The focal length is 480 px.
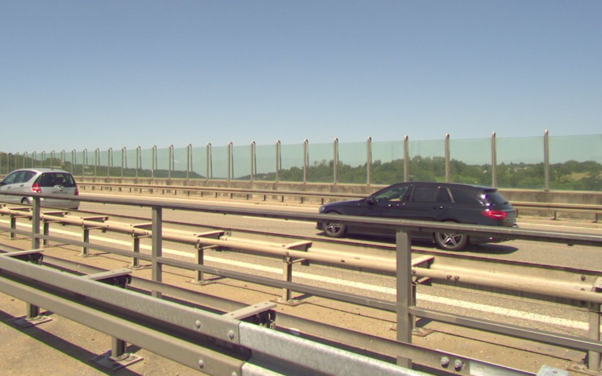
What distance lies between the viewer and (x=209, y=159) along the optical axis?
32.5 m

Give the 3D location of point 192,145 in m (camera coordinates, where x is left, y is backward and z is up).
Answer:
(7.82, -33.61, 2.94)

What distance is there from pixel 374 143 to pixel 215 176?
11.9 meters

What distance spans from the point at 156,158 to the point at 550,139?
25808 millimetres

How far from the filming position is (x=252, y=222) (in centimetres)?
1617

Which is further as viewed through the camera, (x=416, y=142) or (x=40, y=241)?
(x=416, y=142)

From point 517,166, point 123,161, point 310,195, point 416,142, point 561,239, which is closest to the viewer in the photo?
point 561,239

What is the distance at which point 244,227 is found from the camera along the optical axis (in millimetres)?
14365

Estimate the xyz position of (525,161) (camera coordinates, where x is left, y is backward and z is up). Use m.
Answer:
(-9.62, -22.35, 1.17)

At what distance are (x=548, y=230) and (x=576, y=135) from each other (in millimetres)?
13009

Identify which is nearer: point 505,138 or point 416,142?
point 505,138

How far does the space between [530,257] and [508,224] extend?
86cm

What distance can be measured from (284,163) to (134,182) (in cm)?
1676

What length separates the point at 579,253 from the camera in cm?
948

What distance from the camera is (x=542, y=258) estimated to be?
10367 mm

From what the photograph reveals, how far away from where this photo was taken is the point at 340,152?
2679 cm

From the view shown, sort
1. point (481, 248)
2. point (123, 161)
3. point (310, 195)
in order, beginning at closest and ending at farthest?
point (481, 248) → point (310, 195) → point (123, 161)

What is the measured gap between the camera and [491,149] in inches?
903

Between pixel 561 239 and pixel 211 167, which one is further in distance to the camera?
pixel 211 167

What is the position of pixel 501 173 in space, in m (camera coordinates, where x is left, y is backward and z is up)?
(-8.61, -22.32, 0.67)

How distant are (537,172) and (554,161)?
74cm

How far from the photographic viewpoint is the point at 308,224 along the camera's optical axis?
16.1m

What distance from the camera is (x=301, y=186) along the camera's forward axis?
2817 centimetres
